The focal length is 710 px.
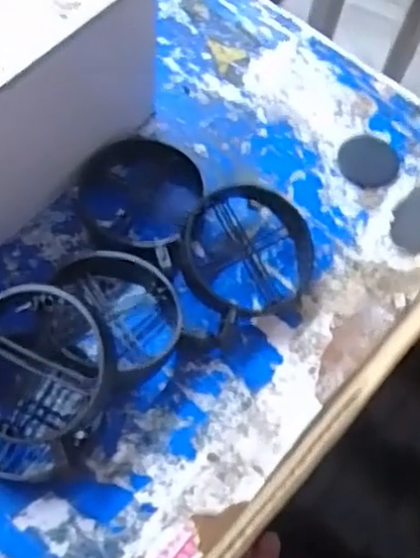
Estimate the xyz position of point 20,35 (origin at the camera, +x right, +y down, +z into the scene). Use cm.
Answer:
(-11.9, -15.3, 43.4)

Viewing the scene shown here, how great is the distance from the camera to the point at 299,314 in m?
0.55

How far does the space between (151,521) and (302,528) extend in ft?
0.58

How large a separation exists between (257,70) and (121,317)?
27.6cm

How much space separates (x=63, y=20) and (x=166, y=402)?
268 mm

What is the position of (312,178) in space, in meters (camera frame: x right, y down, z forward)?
(0.086, -0.085, 0.600)

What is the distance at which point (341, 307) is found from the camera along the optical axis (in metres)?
0.55

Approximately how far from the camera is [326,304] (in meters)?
0.55

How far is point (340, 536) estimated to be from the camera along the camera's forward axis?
60.2 cm

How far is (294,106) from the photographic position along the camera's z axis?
627mm

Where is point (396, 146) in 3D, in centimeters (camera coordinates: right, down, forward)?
(16.0, -11.5, 61.5)

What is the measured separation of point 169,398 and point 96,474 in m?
0.07

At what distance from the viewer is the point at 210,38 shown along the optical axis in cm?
65.7

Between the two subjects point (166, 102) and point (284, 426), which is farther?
point (166, 102)

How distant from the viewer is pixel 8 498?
47.2 cm

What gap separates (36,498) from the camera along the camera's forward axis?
47.2 centimetres

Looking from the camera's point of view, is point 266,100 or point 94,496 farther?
point 266,100

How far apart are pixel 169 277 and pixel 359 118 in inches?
9.21

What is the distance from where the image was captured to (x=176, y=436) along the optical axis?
499mm

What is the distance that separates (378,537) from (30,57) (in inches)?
18.28
